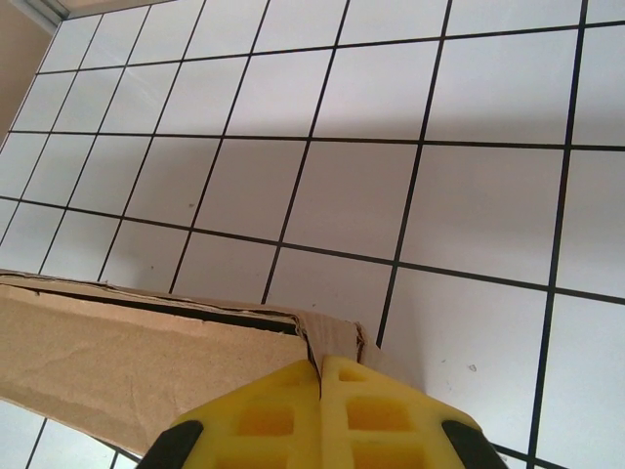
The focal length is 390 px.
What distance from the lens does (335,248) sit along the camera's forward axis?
30.6 cm

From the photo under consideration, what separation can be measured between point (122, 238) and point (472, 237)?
1.114 ft

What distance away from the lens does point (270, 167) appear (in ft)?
1.17

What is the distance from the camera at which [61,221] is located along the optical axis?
0.46 meters

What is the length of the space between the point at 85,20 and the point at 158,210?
40.2 cm

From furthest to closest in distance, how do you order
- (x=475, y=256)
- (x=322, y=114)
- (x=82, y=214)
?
(x=82, y=214) > (x=322, y=114) > (x=475, y=256)

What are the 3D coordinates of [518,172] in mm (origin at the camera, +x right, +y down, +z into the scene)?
(145, -47, 270)

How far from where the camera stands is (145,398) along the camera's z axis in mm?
182

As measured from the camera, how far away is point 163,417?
0.17 metres

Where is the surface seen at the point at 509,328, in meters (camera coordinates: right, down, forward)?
(0.125, 0.057, 0.243)

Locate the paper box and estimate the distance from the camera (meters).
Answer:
(117, 342), 0.190 meters

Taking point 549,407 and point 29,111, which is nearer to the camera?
point 549,407

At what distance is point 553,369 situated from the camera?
0.746 ft

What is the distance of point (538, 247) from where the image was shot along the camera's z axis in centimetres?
25.0

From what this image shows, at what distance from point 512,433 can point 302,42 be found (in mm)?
376

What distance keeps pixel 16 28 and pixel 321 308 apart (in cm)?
69.7

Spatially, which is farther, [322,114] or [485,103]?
[322,114]

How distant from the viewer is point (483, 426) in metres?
0.23
